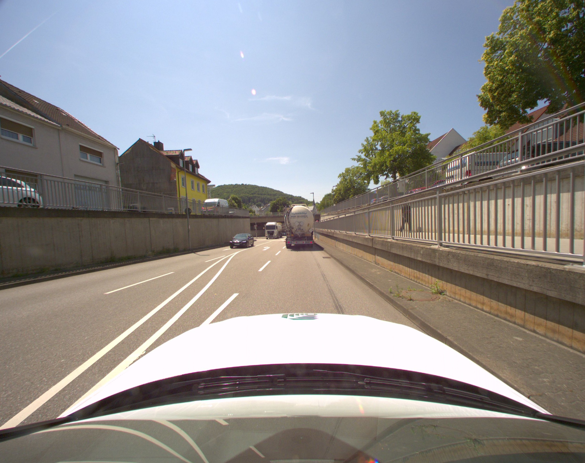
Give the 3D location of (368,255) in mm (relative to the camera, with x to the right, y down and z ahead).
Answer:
(3136, 1095, 9487)

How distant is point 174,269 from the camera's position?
31.5ft

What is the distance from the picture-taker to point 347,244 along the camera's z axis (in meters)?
13.8

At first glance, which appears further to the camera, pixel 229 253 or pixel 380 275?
pixel 229 253

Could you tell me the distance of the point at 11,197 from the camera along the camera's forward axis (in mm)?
8111

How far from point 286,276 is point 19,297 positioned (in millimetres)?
7011

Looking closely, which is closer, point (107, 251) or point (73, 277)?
point (73, 277)

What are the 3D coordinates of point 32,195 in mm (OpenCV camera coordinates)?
(-9694, -1253, 8047)

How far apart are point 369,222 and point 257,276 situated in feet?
17.1

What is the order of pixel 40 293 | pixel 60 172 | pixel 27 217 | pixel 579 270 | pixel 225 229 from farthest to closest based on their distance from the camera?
pixel 225 229
pixel 60 172
pixel 27 217
pixel 40 293
pixel 579 270

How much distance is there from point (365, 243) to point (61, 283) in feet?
35.7

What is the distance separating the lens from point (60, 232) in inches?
348

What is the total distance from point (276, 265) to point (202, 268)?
323cm

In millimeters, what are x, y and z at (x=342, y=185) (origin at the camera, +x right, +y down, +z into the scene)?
(7825, -7421, 37253)

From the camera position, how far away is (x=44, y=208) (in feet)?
27.3

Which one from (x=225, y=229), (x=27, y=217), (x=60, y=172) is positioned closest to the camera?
(x=27, y=217)

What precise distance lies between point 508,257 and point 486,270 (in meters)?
0.34

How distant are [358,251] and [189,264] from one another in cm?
854

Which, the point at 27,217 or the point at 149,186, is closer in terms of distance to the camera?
the point at 27,217

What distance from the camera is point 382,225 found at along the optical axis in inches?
315

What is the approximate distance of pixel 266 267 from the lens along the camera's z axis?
9.52 metres

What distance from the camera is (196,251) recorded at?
18.0 m

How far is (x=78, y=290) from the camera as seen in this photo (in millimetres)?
6048
